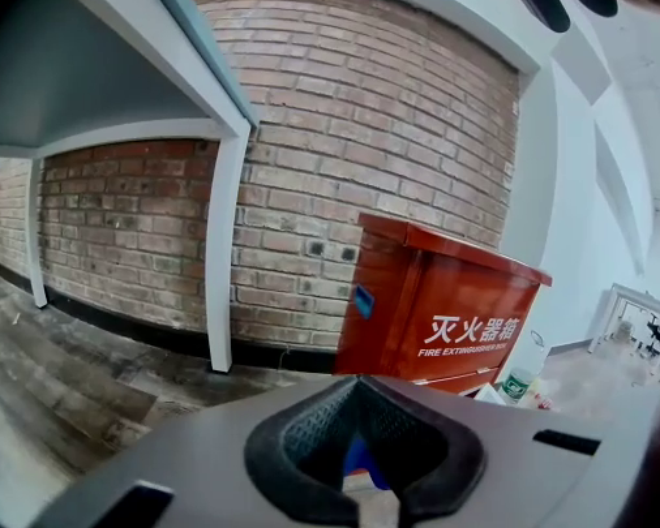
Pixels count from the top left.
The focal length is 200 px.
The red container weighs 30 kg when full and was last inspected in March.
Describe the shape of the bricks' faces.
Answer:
Rectangular.
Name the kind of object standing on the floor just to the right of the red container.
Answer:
A clear plastic bottle.
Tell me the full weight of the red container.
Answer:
The red container weighs 30 kg when full.
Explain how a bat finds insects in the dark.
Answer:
Many bats use echolocation, making high-pitched calls and listening for the echoes.
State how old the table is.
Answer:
Can't tell from the photo.
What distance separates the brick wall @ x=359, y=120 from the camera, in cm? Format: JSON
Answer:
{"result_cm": 51.1}
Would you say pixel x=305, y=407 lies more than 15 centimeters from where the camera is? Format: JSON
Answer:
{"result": false}
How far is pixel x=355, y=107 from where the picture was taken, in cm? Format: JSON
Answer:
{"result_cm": 50.2}
